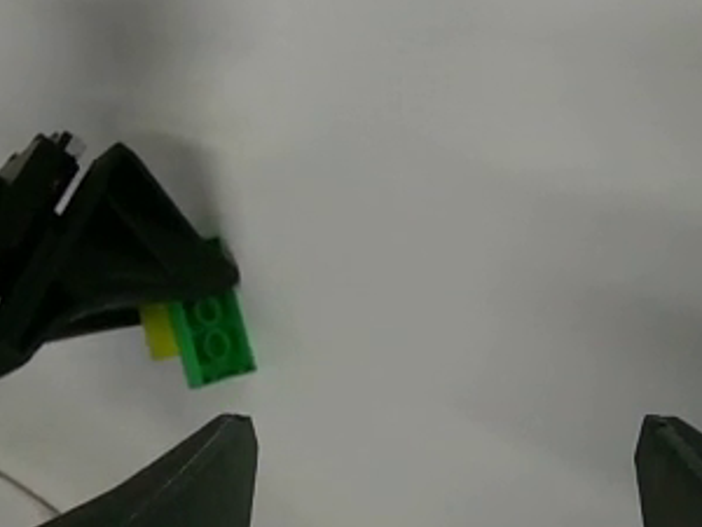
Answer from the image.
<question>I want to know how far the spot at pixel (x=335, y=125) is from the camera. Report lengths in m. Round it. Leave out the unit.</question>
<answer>0.37</answer>
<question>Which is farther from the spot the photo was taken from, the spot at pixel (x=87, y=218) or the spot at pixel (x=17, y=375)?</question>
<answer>spot at pixel (x=17, y=375)</answer>
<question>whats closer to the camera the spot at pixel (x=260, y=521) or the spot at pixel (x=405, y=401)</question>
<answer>spot at pixel (x=405, y=401)</answer>
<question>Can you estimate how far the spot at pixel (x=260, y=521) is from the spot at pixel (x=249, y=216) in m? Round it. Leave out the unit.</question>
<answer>0.14</answer>
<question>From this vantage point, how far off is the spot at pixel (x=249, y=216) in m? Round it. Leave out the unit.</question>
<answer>0.40</answer>
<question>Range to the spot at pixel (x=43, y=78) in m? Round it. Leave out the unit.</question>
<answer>0.49</answer>
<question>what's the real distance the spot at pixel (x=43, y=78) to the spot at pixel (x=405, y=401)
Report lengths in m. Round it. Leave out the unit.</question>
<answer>0.27</answer>
